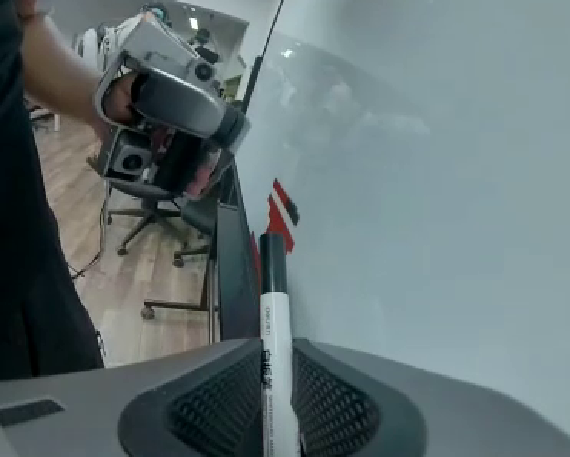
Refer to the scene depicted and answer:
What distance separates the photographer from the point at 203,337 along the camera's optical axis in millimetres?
998

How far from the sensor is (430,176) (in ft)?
0.309

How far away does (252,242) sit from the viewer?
1.137ft

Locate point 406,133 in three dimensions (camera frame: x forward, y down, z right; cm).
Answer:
(11.0, -5.0, 6.4)

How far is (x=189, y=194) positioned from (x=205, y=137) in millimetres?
77

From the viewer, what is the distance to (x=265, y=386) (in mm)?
101

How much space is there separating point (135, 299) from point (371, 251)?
125.1 cm

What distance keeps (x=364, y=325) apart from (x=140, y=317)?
3.861 feet

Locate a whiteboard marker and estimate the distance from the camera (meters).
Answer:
(275, 411), 0.098 meters

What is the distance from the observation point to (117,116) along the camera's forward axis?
0.162 metres

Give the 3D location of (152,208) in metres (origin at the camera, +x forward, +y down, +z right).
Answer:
(1.371, -0.128, -0.849)

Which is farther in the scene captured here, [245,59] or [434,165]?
[245,59]

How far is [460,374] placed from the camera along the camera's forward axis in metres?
0.066

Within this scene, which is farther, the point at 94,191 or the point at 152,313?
the point at 94,191

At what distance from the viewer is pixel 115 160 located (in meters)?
0.165

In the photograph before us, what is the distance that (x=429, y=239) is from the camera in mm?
92

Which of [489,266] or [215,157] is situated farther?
[215,157]

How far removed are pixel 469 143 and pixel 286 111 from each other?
0.896 feet
